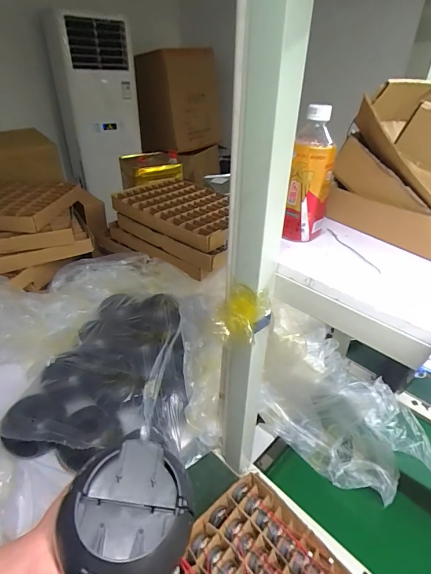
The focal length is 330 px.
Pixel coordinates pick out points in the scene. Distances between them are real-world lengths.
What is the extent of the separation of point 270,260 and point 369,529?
0.681m

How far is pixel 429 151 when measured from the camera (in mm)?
438

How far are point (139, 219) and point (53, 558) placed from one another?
3.111 feet

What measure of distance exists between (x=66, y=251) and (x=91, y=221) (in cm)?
24.3

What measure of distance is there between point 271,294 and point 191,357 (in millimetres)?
330

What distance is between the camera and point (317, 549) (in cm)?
56.7

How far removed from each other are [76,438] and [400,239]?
695 mm

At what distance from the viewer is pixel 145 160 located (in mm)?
1681

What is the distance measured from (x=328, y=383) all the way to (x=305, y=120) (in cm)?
64.9

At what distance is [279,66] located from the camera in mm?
307

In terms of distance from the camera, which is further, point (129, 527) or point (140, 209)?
point (140, 209)

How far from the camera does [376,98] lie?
1.607 feet

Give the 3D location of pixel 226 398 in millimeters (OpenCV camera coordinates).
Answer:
(22, 223, 659)

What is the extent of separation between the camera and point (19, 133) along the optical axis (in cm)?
160.6

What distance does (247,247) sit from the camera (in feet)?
1.440

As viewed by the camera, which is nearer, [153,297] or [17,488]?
[17,488]

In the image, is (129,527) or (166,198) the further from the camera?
(166,198)

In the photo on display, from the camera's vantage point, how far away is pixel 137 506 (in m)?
0.333

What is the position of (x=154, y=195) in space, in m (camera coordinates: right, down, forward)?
(-0.224, -0.337, 1.216)

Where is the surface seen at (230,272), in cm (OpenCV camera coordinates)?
(2.2, -2.1, 49.8)

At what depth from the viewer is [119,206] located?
1172mm

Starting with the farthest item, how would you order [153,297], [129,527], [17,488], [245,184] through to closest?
[153,297]
[17,488]
[245,184]
[129,527]

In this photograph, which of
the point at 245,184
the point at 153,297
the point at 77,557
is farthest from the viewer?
the point at 153,297
